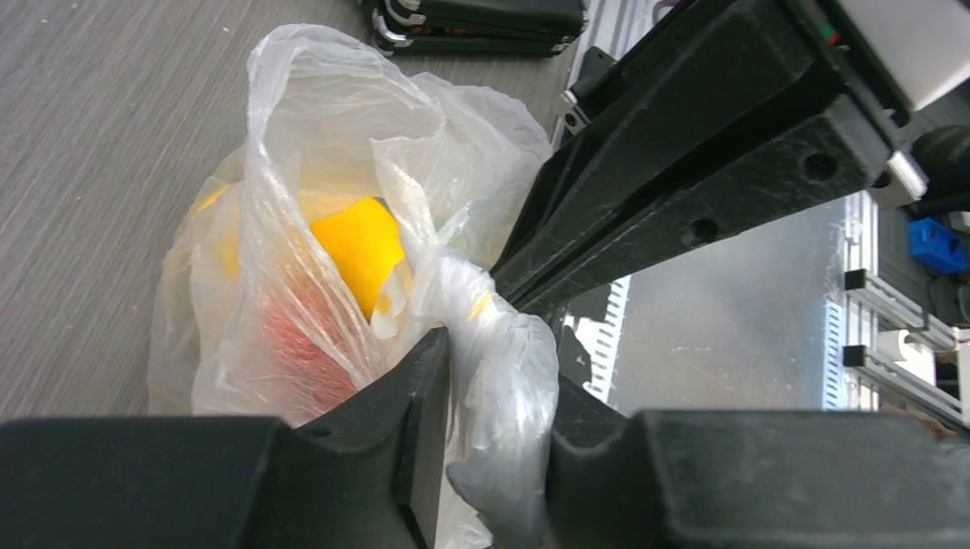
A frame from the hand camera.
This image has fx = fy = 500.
Is the plastic bag at 268,345 found on the right side of the jaws from the camera's view? Yes or no?
no
Along the approach axis only, how far from the fingertips to the plastic bag at 268,345 (cm)? Reply in plain English.
Estimated 1.6cm.
